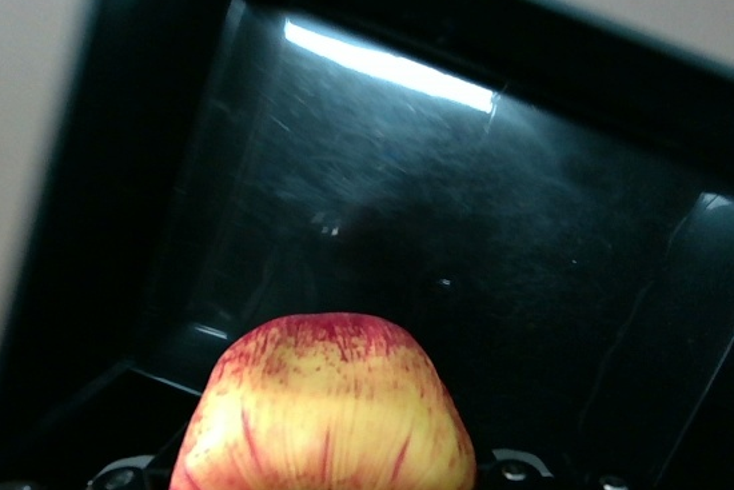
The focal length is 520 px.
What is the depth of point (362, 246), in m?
0.27
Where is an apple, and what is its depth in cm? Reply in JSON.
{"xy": [324, 433], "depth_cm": 10.2}
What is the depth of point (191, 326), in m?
0.28
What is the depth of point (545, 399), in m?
0.28
